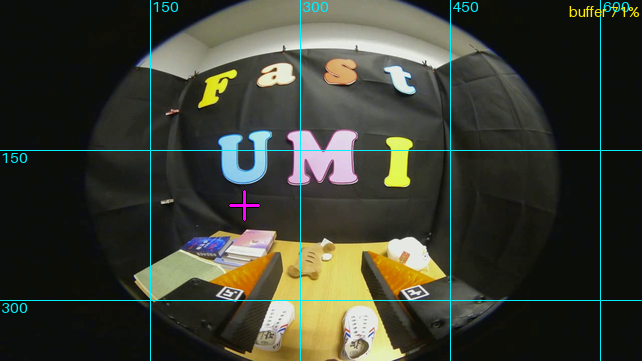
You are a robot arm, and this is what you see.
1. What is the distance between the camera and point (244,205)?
0.861 meters
